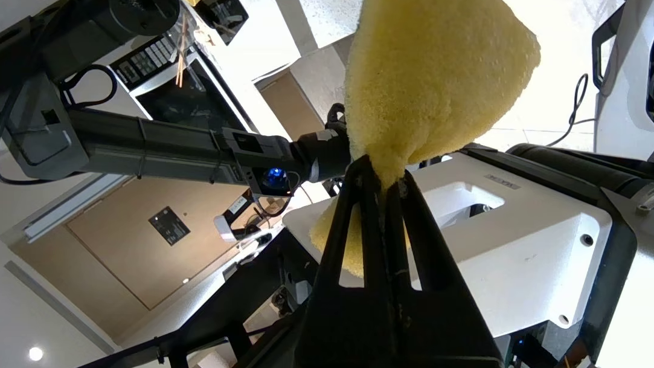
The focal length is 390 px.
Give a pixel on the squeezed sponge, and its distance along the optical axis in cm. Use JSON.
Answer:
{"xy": [436, 71], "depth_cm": 11.2}

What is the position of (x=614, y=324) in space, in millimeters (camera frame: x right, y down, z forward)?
(256, 125, 331)

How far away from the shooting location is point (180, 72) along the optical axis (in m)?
1.322

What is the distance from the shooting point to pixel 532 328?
439 millimetres

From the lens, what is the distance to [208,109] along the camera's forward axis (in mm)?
1461

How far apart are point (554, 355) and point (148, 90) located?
1370 millimetres

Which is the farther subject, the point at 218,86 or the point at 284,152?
the point at 218,86

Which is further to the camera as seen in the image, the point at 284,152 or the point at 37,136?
the point at 284,152

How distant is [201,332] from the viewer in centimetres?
32.9

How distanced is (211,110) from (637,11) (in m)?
1.280

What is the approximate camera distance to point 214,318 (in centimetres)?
33.1

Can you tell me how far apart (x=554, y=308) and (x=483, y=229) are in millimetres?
144

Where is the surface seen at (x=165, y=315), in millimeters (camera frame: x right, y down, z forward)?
(-1661, 1346, 4031)

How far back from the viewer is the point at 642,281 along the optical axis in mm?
300

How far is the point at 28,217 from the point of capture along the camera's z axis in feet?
5.999

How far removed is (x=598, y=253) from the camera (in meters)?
0.340

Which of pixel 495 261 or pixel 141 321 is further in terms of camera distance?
pixel 141 321

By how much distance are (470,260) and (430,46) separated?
0.218 meters
